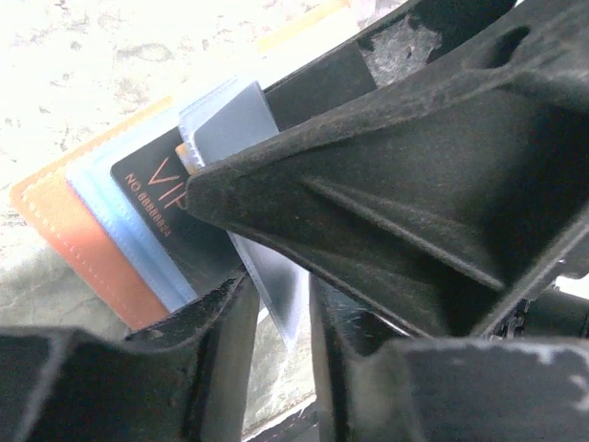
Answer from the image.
1. Estimate the distance between the camera and the spot at 169,128.
About 12.4cm.
2. Depth to the spot at 378,154, please.
About 7.9cm.
3. Say the depth of the spot at 489,95.
About 6.7cm.
4. Please tell me the depth of the spot at 280,90 as seen from the camera.
About 14.3cm.
5. What's the range from the camera to the spot at 121,430?
About 4.4cm.
